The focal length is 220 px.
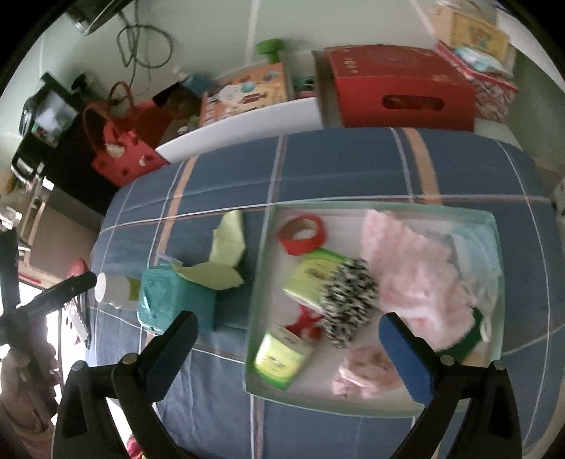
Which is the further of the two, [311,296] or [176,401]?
[176,401]

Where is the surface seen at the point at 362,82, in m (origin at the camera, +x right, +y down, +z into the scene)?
(0.149, -0.322, 0.310)

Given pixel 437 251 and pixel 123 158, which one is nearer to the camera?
pixel 437 251

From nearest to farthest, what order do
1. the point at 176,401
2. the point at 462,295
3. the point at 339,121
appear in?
the point at 462,295
the point at 176,401
the point at 339,121

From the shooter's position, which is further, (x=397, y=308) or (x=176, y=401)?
(x=176, y=401)

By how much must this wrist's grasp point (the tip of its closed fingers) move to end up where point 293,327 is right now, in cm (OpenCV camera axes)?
(0.7, 4.7, 9.0)

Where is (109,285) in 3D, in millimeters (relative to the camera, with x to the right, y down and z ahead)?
(-270, 57, 249)

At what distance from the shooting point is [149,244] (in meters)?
0.366

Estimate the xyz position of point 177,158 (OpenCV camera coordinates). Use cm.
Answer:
(-27.8, -23.0, 47.1)

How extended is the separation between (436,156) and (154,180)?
0.587 m

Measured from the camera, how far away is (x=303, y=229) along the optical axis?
0.273 meters

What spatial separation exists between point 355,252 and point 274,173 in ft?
0.581

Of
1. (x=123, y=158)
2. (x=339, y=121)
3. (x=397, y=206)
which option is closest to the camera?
(x=397, y=206)

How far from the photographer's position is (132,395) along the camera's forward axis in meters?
0.043

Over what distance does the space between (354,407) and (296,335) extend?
111 mm

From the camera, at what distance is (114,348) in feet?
1.045

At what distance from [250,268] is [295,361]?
0.137m

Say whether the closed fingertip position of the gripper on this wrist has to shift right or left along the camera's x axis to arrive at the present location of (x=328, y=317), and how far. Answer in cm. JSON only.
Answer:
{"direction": "right", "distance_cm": 4.0}

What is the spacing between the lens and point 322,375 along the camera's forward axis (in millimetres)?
211

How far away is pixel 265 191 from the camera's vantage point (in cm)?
32.0

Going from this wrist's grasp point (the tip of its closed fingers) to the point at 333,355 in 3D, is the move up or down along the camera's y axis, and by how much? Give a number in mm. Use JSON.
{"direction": "down", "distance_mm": 81}

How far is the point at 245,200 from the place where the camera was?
324 mm

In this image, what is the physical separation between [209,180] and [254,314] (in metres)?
0.260

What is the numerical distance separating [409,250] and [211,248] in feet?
0.873

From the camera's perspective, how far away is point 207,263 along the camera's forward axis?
9.37 inches

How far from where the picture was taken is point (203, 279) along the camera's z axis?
23.1 centimetres

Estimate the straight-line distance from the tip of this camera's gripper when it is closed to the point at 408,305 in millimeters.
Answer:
121
